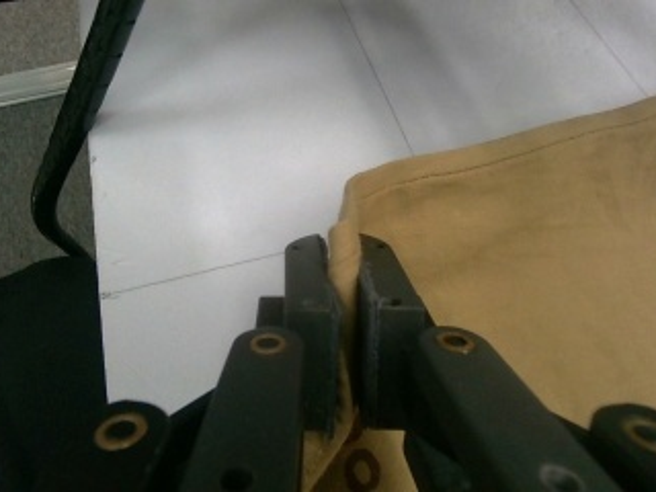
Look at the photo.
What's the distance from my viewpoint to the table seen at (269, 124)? 15.7 centimeters
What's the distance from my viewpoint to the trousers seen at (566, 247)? 13.0 centimeters
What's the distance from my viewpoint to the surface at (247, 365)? 6.7 centimeters
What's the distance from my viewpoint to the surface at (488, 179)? 14.1 centimeters
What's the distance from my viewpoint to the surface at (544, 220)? 13.7 centimeters
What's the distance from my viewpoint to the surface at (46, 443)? 17.6 centimeters
